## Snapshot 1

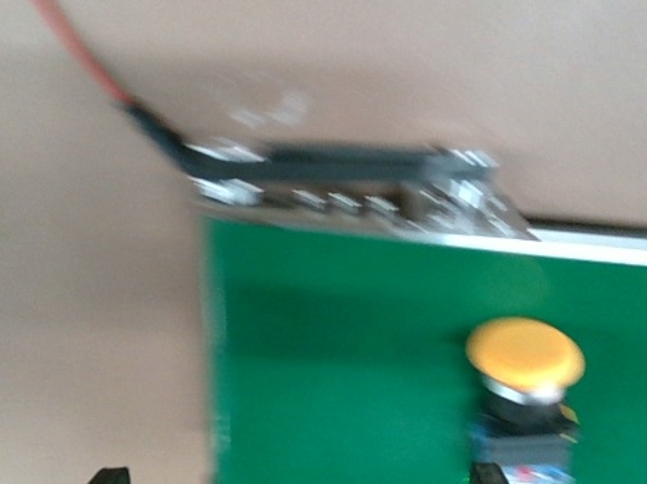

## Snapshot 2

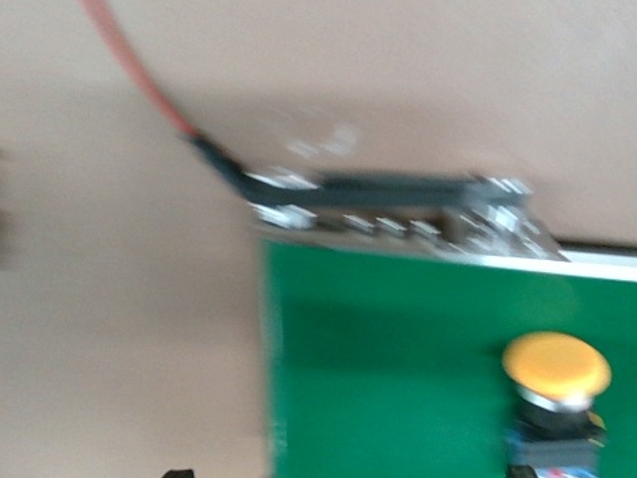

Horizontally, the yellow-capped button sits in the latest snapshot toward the right.
